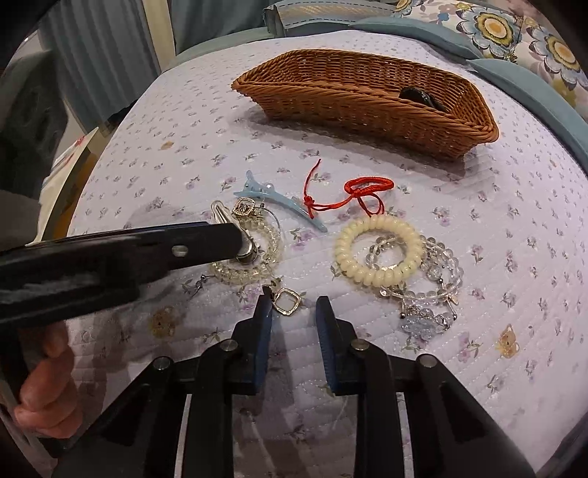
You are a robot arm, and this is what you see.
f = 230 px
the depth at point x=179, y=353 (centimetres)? 11.2 cm
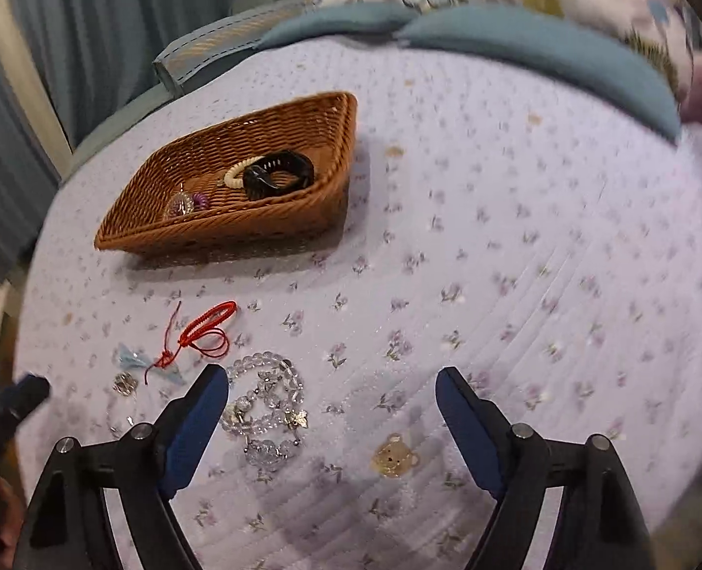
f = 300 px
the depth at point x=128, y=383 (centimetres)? 19.1 cm
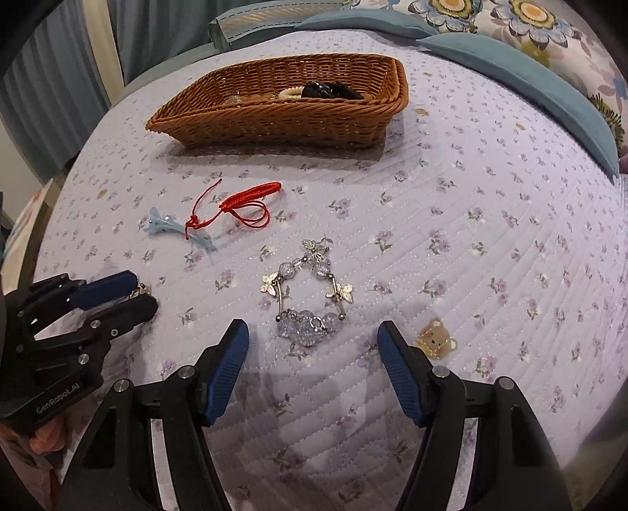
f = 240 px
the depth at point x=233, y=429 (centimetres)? 9.6 cm
